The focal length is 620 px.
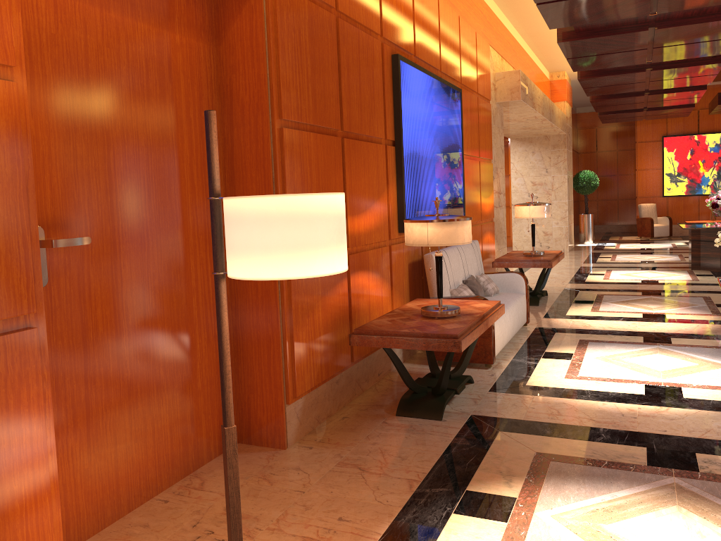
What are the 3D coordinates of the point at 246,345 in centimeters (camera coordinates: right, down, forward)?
(-66, 58, 364)

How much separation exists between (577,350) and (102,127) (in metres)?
4.38

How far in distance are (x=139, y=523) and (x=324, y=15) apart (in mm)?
3064

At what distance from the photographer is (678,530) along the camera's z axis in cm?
258

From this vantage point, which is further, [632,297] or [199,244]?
[632,297]

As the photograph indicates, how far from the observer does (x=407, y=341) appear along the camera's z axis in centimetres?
376

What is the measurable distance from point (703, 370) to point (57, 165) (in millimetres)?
4659

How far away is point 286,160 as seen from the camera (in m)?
3.54

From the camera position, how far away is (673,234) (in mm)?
18001

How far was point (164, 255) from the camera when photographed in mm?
3158

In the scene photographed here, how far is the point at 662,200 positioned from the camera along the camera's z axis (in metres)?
18.0

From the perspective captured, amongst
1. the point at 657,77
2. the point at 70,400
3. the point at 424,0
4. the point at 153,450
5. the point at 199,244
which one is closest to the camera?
the point at 70,400

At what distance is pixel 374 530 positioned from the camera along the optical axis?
8.79 ft

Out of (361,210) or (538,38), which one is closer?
(361,210)

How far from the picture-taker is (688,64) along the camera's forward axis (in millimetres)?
9809

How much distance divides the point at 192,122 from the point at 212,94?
0.26 meters

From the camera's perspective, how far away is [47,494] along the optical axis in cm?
210

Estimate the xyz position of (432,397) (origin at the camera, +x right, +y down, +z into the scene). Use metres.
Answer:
(0.48, 1.00, 4.12)

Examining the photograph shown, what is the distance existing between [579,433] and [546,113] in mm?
8618

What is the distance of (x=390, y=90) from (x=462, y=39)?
8.42ft

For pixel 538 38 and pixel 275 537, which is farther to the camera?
pixel 538 38

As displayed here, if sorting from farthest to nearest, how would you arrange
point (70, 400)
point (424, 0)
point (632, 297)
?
point (632, 297) > point (424, 0) > point (70, 400)

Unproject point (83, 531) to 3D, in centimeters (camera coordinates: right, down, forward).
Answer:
(-119, 123, 268)
